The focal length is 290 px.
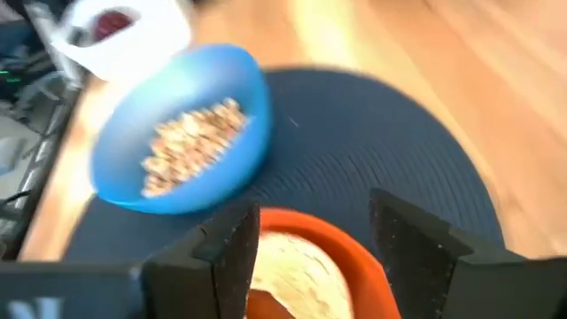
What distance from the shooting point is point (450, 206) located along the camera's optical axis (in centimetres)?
18.9

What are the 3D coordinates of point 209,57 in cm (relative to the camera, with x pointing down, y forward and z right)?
(-10.2, 28.9, -7.3)

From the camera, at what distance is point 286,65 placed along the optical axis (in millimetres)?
336

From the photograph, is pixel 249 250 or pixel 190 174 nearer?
pixel 249 250

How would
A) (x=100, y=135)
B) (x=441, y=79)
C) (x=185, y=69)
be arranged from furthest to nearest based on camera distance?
(x=185, y=69) > (x=100, y=135) > (x=441, y=79)

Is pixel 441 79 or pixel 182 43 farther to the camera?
pixel 182 43

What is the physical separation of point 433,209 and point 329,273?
0.276 ft

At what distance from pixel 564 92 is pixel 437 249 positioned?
228mm

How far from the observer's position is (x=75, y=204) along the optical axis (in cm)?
34.3

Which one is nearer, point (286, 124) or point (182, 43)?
point (286, 124)

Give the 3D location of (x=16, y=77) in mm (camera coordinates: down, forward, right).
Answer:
(-175, 615, -574)

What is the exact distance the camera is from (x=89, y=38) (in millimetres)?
485

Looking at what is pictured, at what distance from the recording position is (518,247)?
0.166 metres

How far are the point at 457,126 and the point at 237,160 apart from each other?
171 mm

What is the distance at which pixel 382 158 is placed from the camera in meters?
0.226

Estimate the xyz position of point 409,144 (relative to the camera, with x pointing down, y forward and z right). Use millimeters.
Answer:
(-11, 223, 99)

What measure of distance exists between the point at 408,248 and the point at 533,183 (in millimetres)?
164

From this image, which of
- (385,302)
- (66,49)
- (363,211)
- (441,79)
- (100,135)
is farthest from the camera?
(66,49)

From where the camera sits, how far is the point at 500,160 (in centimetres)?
19.5

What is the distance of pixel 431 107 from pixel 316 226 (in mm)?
142

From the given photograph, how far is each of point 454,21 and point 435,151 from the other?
153 mm

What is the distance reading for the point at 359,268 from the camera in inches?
6.73

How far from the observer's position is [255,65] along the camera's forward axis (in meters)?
0.248
